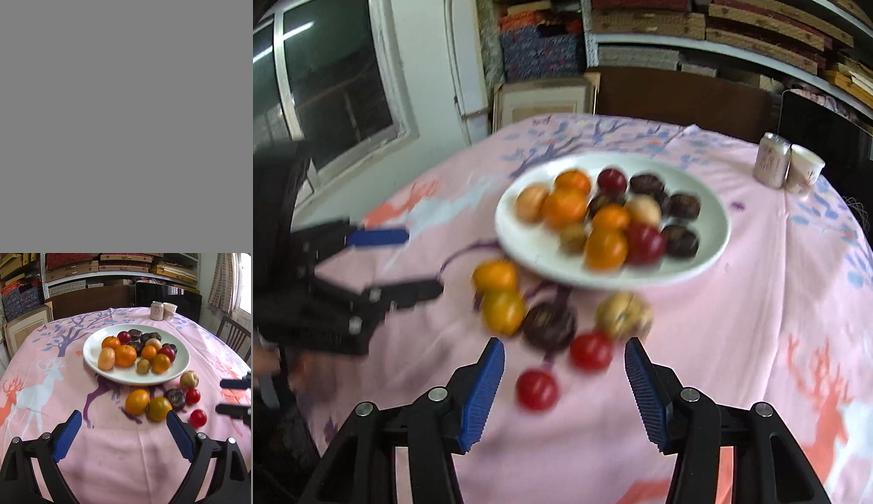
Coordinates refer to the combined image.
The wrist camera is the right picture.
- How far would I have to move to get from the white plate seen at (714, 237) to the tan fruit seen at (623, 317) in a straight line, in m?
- 0.141 m
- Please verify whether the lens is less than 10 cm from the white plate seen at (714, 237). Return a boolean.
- False
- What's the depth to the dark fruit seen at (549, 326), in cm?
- 18.8 cm
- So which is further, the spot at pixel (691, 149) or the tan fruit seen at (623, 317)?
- The spot at pixel (691, 149)
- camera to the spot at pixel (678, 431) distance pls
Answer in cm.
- 5.8 cm
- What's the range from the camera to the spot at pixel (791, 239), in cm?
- 25.4 cm
